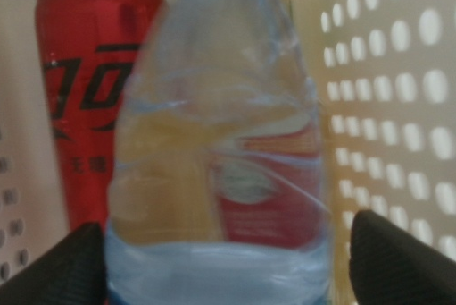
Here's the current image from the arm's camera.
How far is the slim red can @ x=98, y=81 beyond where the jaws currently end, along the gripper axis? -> approximately 4.7 cm
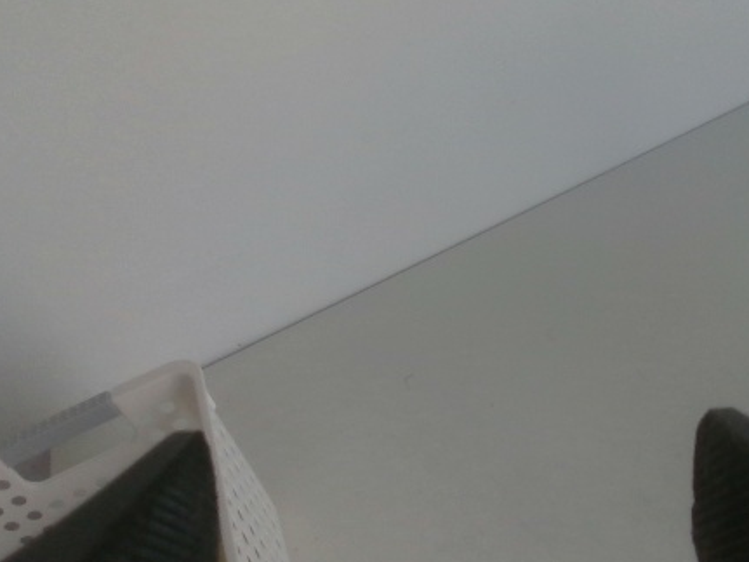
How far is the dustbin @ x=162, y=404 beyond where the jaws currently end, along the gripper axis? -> approximately 32.8 cm
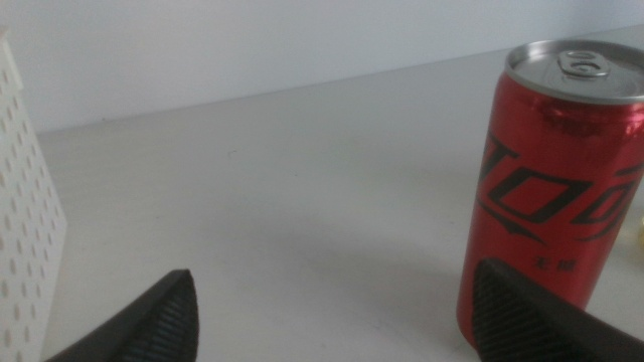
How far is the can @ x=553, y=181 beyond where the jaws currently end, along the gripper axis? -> approximately 4.9 cm
